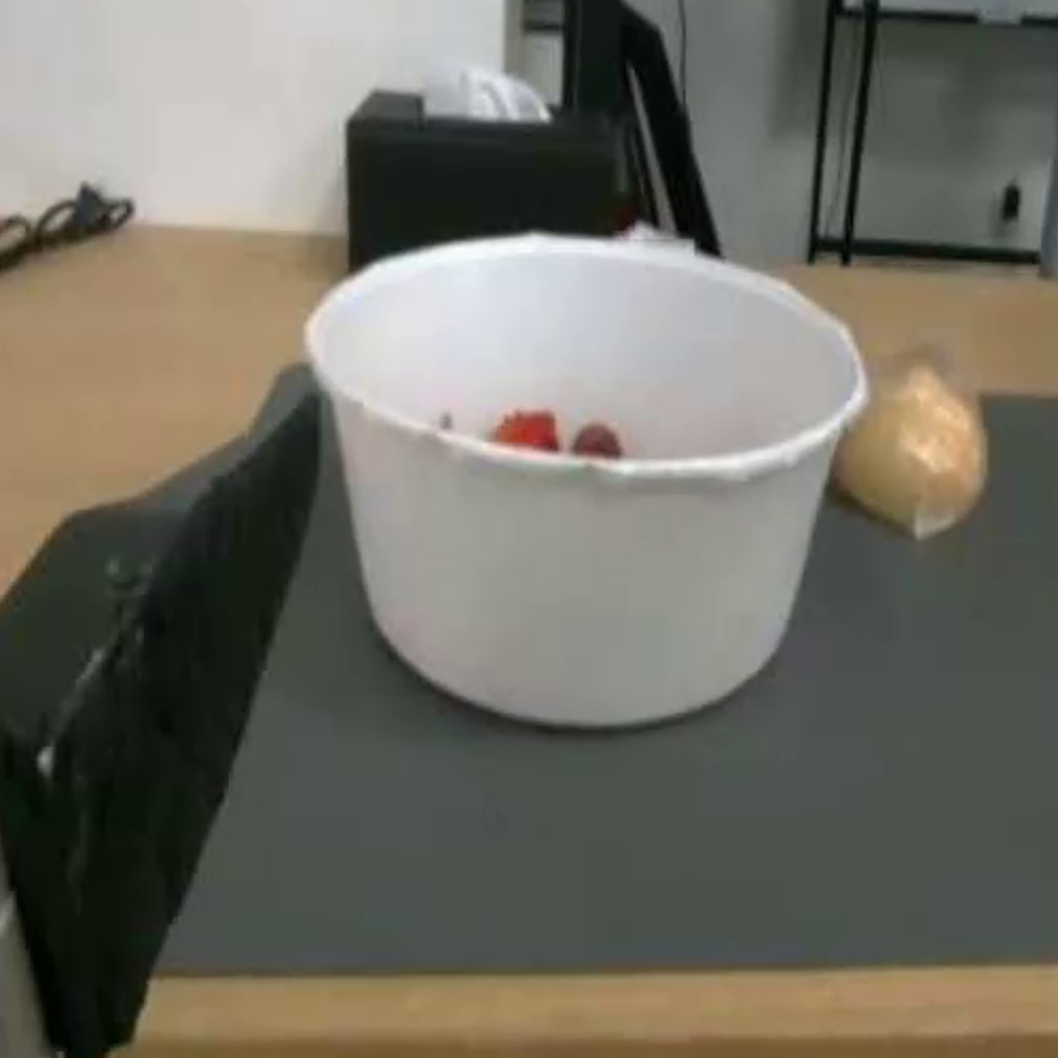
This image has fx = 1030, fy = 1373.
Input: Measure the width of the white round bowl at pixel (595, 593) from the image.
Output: approx. 7.2 in
